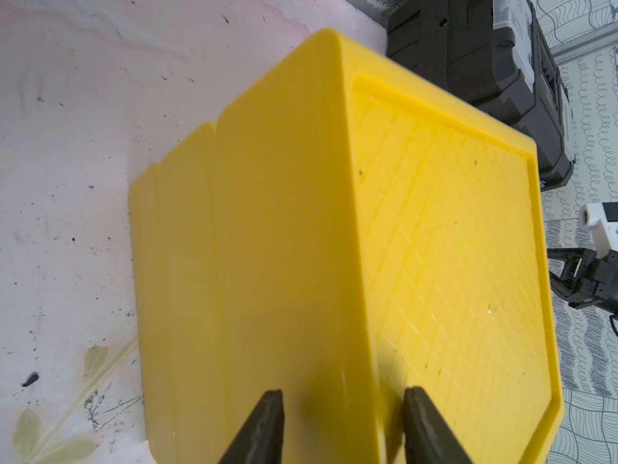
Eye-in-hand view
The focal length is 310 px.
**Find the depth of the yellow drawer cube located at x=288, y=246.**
94 mm.

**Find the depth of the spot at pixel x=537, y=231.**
195 mm.

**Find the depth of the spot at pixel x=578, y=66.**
674 mm.

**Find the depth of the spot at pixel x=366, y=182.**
84 mm.

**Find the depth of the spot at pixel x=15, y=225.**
213 mm.

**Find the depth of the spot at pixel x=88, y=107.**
239 mm.

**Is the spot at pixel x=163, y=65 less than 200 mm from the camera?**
No.

